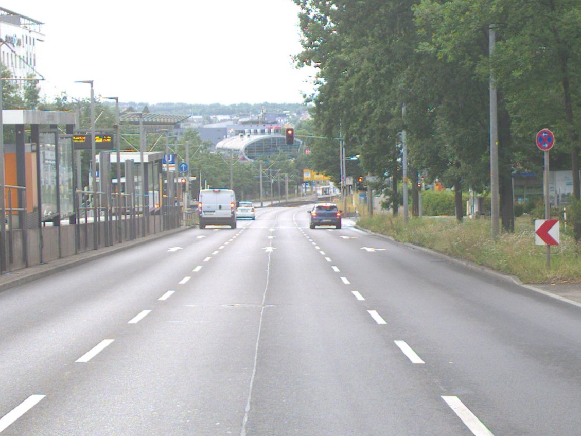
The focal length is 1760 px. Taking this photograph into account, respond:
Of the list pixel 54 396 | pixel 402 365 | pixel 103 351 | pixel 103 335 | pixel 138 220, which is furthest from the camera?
pixel 138 220

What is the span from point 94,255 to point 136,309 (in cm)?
1902

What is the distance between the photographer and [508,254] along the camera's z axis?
39744 mm

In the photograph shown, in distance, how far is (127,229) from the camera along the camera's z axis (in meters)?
58.4

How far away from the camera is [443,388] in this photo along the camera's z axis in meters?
15.1

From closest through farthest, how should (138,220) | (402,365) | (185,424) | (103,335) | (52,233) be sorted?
(185,424)
(402,365)
(103,335)
(52,233)
(138,220)

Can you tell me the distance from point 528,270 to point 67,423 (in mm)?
23904

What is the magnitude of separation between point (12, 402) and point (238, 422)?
212 cm

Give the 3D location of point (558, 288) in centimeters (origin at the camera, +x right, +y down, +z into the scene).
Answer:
(489, 127, 3222)

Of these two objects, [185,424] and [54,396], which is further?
[54,396]

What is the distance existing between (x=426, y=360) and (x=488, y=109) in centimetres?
3033

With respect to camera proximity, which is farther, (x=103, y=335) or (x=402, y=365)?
(x=103, y=335)

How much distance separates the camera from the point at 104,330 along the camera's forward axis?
71.7ft

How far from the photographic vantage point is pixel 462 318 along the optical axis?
80.9 feet

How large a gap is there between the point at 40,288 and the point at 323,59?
4779cm

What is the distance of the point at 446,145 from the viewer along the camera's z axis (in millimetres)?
58074

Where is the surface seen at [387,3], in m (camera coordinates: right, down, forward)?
(2.41, -5.26, 43.71)

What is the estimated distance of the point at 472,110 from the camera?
47.1 metres

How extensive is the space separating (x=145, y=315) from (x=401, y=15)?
72.1 feet

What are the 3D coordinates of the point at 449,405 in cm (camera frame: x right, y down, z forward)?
(125, 146, 1381)

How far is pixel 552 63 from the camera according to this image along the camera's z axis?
37610 millimetres

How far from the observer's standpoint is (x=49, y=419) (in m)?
12.8

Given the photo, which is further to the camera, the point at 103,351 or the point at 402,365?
the point at 103,351
